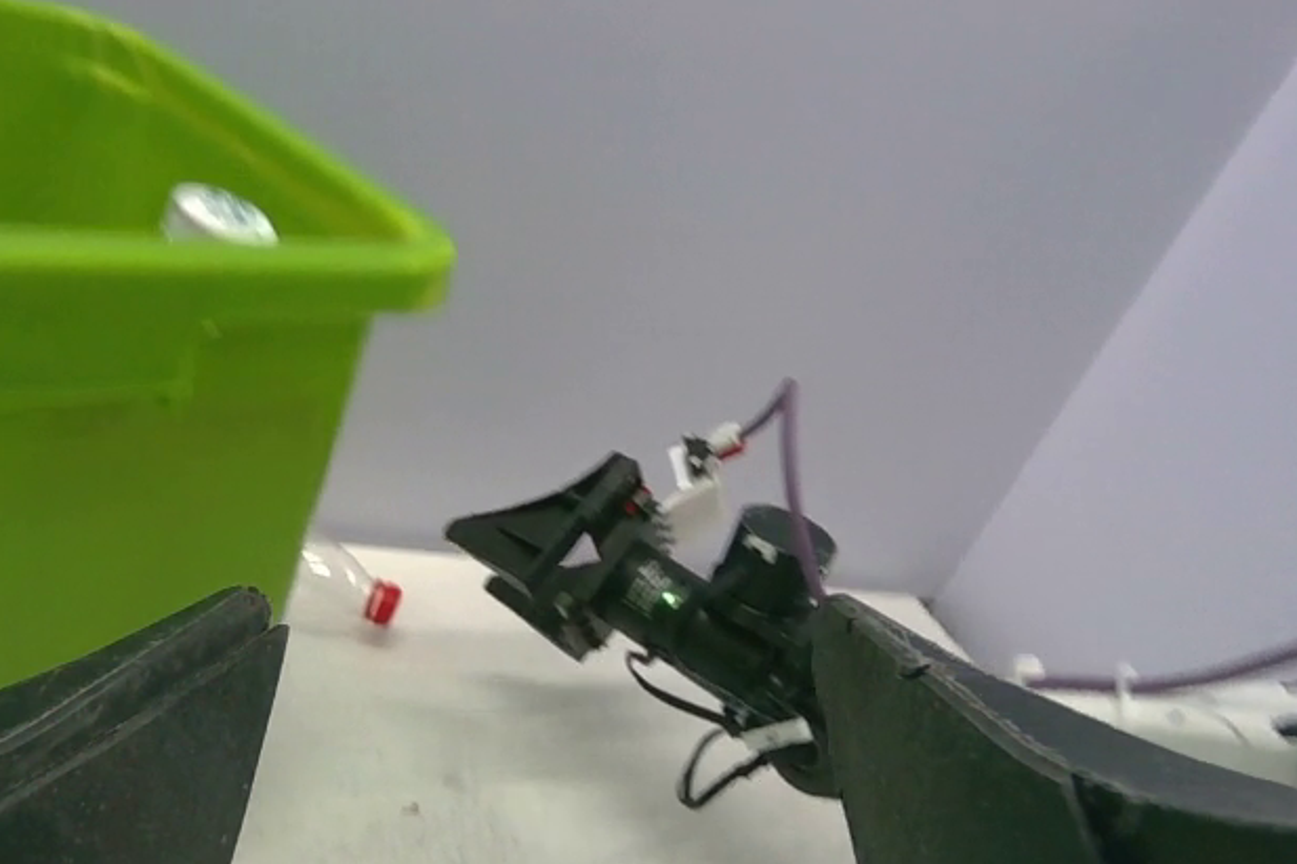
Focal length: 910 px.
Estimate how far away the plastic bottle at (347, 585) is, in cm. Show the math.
True size ≈ 6.1 cm
Edges: (336, 631), (355, 557)
Size in pixels = √((355 - 336)² + (631 - 557)²) = 76 px
Distance from the camera = focal length · true size / size in pixels = 910 · 6.1 / 76 = 73.0 cm
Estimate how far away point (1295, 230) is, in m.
0.792
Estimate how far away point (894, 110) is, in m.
0.722
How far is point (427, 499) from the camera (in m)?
0.806
